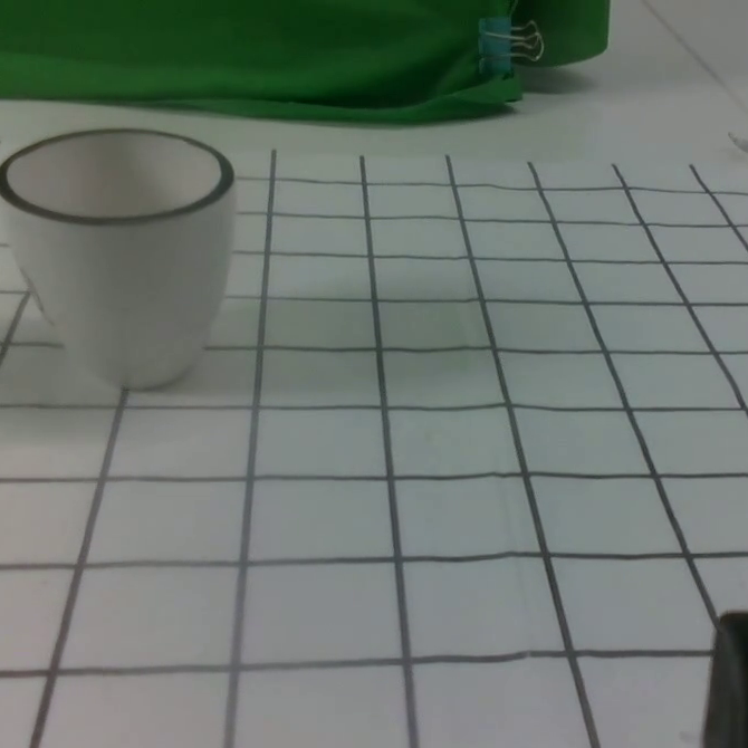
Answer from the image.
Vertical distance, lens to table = 22.8 centimeters
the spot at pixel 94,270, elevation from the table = 5.9 centimeters
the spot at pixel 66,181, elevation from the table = 6.4 centimeters
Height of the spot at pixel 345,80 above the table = 2.1 centimeters
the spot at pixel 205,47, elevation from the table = 3.6 centimeters
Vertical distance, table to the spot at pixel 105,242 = 7.0 centimeters
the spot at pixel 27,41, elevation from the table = 3.4 centimeters
